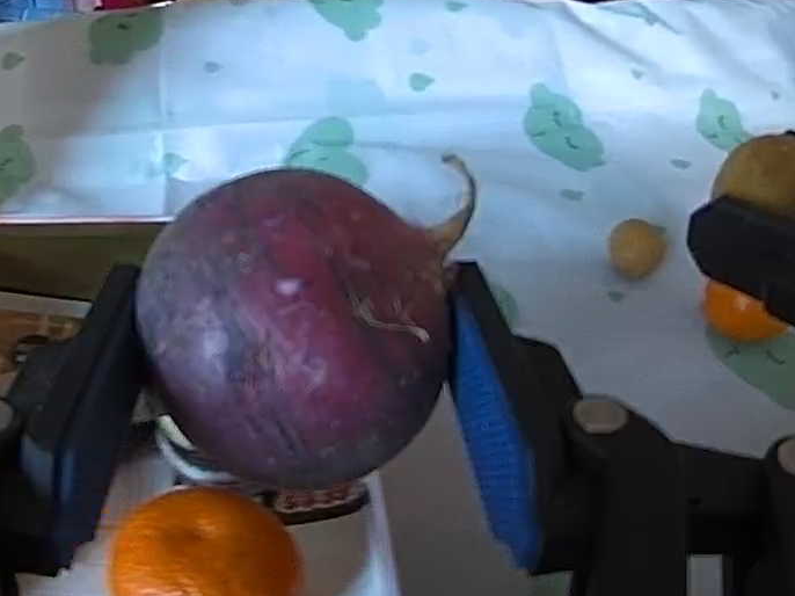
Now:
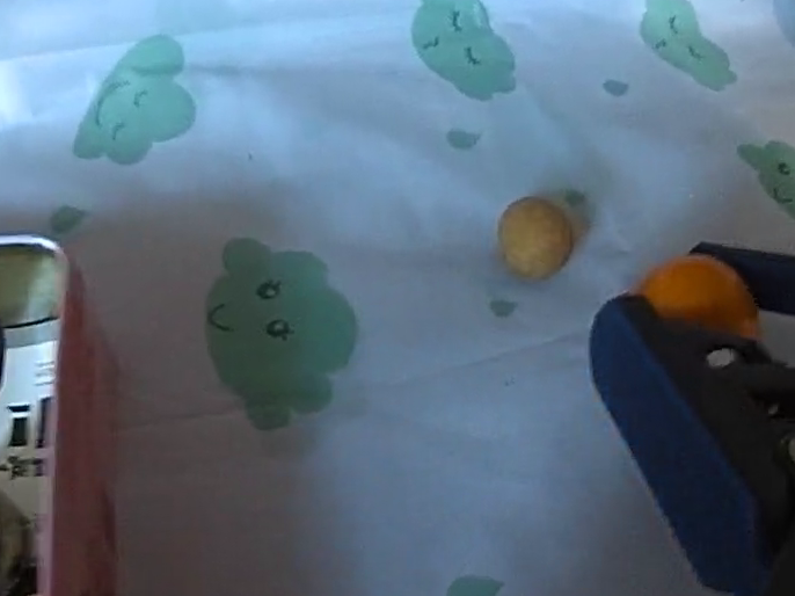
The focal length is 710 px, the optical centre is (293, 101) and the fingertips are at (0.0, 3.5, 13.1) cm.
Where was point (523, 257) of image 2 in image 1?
[629, 256]
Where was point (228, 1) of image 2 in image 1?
[385, 95]
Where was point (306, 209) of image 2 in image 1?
[465, 236]
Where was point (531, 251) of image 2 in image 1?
[635, 250]
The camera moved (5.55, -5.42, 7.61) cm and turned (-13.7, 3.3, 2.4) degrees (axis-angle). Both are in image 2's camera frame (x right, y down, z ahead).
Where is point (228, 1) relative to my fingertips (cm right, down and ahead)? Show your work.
Match in image 1: (385, 95)
Lens distortion: small
Corrected for the turn = (385, 95) rotated by (13.7, -3.3, -2.4) degrees = (342, -81)
Parallax in x = 342 − 228 = 114 px
Pixels from centre = 342 − 293 = 49 px
Depth = (focal length × move right − pixels from centre × move ahead) / parallax = (710 × 5.55 − 49 × 7.61) / 114 = (3940.5 − 372.89) / 114 = 3567.61 / 114 = 31.3 cm
Right of the camera = (x − centre x) × depth / focal length = (228 − 293) × 31.3 / 710 = -2.9 cm
Down from the camera = (y − centre y) × depth / focal length = (1 − 101) × 31.3 / 710 = -4.4 cm
Offset = (right, down, depth) − fingertips = (-2.9, -4.4, 31.3) − (0.0, 3.5, 13.1) = (-2.9, -7.9, 18.2) cm
Would closing now pinch that exact spot? no
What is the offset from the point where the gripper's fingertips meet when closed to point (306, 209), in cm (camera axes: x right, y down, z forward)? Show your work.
Match in image 1: (465, 236)
Lens distortion: small
Corrected for the turn = (465, 236) rotated by (13.7, -3.3, -2.4) degrees = (422, 58)
Parallax in y = 58 − 209 = -151 px
Pixels from centre = 58 − 101 = -43 px
Depth = (focal length × move down − pixels from centre × move ahead) / parallax = (710 × (-5.42) − (-43) × 7.61) / (-151) = (-3848.2 − (-327.23)) / (-151) = -3520.97 / (-151) = 23.3 cm
Right of the camera = (x − centre x) × depth / focal length = (306 − 293) × 23.3 / 710 = 0.4 cm
Down from the camera = (y − centre y) × depth / focal length = (209 − 101) × 23.3 / 710 = 3.5 cm
Offset = (right, down, depth) − fingertips = (0.4, 3.5, 23.3) − (0.0, 3.5, 13.1) = (0.4, 0.0, 10.2) cm
Would closing now pinch that exact spot? no
